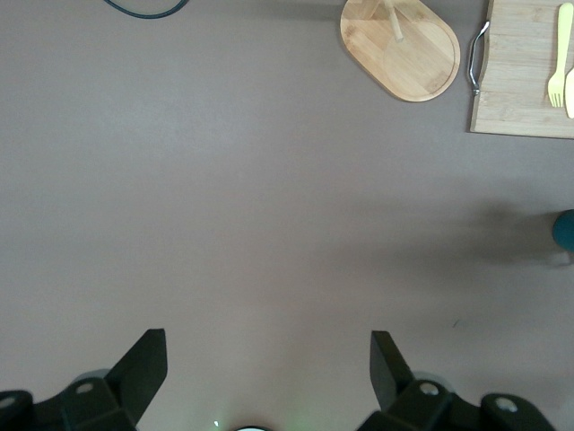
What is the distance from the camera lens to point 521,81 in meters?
0.575

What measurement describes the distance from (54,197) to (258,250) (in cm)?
38.2

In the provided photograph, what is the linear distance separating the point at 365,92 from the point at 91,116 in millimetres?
475

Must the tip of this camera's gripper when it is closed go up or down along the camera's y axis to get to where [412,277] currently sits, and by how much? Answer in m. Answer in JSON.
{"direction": "down", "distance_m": 0.047}

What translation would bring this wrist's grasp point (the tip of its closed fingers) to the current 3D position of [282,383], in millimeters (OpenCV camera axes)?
(-5, 263, 522)

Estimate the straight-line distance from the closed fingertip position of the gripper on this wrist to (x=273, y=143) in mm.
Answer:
485

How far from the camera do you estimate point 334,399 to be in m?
0.692

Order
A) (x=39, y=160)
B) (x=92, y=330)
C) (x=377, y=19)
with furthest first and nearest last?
(x=92, y=330), (x=39, y=160), (x=377, y=19)

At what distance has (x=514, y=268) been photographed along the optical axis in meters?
0.646

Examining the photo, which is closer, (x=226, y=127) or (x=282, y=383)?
(x=226, y=127)

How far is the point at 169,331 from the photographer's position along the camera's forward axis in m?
0.667

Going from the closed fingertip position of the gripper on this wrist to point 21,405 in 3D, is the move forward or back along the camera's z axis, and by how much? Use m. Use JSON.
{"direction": "back", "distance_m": 0.068}

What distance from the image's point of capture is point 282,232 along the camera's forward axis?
63.5 centimetres

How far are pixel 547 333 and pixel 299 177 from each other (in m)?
0.569

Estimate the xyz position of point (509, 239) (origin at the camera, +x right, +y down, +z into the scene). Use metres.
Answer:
(0.406, 0.037, 0.637)

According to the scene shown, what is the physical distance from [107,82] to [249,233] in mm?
357

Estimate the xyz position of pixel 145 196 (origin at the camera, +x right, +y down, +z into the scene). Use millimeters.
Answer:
(-259, -42, 623)

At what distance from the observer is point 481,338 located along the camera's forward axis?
67.0cm

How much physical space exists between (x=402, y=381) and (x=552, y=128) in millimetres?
663

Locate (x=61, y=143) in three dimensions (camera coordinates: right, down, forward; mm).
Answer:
(-402, -134, 607)

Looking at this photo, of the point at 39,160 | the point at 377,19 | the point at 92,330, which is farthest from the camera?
the point at 92,330

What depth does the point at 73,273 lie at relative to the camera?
64.8cm

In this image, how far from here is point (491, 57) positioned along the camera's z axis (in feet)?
1.865

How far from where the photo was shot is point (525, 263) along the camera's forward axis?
64.5cm

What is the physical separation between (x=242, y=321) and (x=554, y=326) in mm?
602

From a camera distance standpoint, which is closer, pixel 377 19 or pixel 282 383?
pixel 377 19
